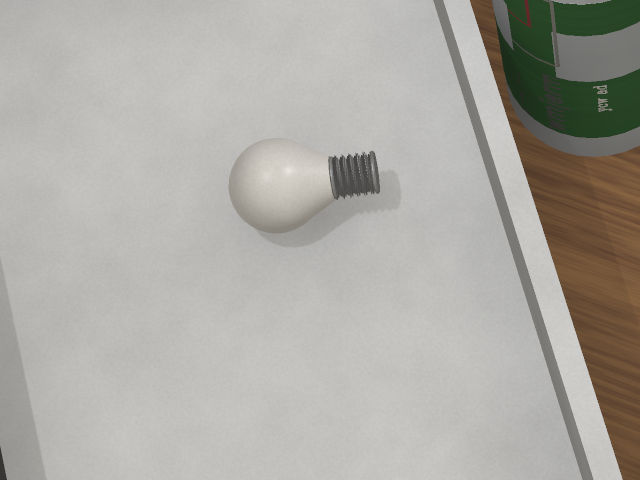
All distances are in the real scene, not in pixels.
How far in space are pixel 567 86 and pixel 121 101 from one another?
15.6cm

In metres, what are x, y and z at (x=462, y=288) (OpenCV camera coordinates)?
(0.044, 0.015, 0.639)

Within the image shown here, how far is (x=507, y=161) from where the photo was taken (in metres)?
0.573

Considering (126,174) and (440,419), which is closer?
(440,419)

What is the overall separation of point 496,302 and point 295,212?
6.7 cm

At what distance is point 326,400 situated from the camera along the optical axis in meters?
0.633

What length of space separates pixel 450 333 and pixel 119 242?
0.111 meters

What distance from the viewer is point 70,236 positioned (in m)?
0.665

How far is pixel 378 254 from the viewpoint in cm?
64.7

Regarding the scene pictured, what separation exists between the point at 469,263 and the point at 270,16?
110 mm

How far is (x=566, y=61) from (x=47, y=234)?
7.19 inches

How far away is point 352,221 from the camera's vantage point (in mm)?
652

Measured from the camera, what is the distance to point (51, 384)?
2.127ft

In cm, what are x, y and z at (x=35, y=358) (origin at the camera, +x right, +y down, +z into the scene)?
(-8.9, 3.7, 65.2)

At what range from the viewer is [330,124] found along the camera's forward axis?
0.665 metres

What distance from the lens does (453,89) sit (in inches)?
26.09

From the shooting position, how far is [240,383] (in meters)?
0.639

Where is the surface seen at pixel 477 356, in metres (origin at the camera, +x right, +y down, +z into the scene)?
(0.048, 0.035, 0.630)

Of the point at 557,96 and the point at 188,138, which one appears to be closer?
the point at 557,96

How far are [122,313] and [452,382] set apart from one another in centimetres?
10.7
